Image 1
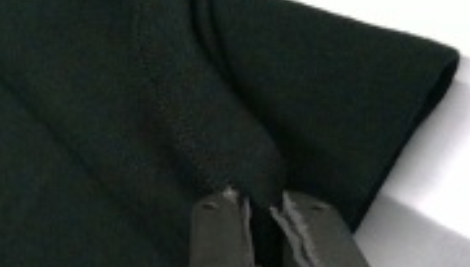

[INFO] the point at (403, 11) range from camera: 0.14m
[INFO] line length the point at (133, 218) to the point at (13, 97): 0.08m
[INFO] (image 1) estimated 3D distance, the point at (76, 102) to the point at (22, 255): 0.05m
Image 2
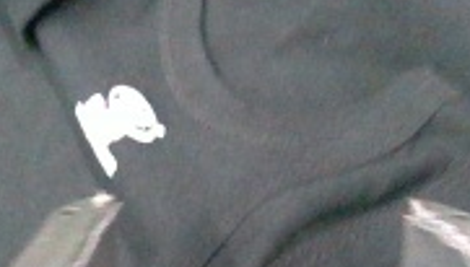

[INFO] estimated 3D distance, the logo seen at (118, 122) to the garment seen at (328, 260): 0.08m
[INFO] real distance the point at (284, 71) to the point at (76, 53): 0.07m
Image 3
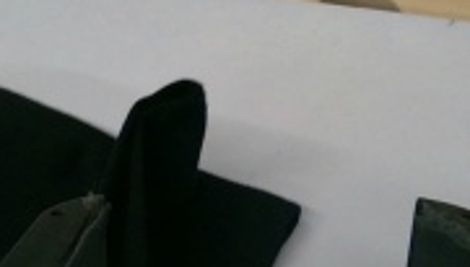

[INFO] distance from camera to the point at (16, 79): 0.28m
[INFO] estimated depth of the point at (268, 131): 0.22m
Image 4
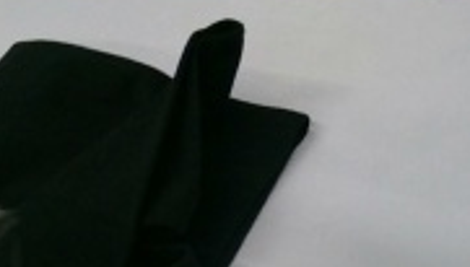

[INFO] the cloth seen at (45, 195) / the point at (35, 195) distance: 0.01m
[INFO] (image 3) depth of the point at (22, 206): 0.21m
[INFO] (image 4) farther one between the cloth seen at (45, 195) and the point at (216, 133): The point at (216, 133)
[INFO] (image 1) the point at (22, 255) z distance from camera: 0.16m
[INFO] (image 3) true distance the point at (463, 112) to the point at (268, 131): 0.07m
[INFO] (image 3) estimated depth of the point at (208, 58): 0.26m
